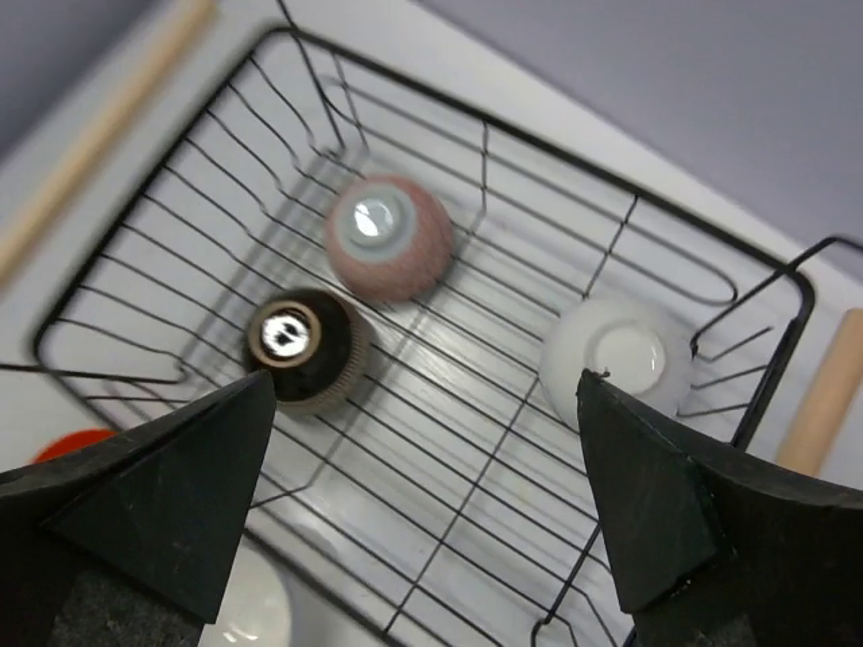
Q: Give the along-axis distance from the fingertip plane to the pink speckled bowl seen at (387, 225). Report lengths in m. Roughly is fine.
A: 0.25 meters
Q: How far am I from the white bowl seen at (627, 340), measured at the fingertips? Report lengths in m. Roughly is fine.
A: 0.26 meters
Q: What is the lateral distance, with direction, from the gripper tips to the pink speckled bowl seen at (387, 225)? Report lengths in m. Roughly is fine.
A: Left by 0.04 meters
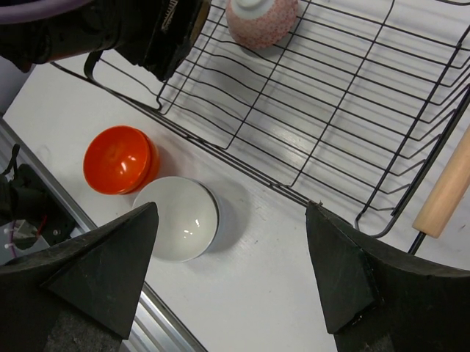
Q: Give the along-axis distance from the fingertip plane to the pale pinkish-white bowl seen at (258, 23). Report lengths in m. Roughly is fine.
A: 0.36 meters
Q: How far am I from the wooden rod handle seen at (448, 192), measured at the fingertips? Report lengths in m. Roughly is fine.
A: 0.16 meters
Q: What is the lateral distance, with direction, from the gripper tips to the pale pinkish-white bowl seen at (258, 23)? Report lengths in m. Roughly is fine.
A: Right by 0.03 meters
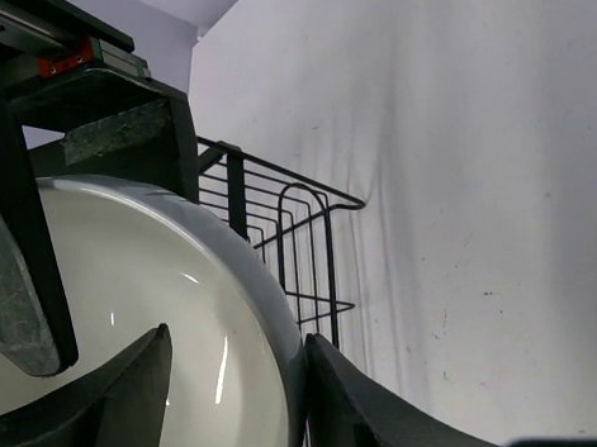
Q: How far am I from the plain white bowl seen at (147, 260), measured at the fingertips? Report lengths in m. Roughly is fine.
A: 0.04 meters
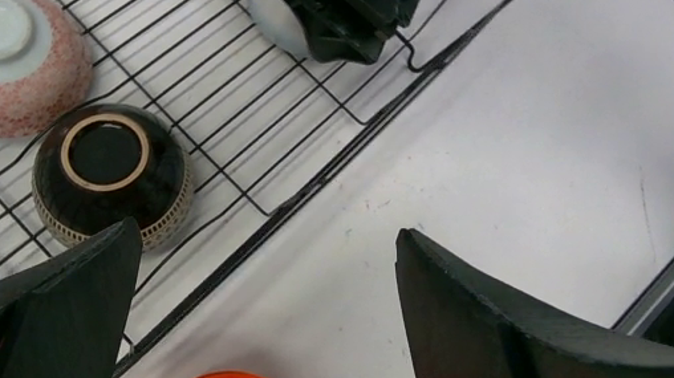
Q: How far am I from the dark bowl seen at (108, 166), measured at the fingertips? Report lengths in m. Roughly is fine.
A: 0.21 meters
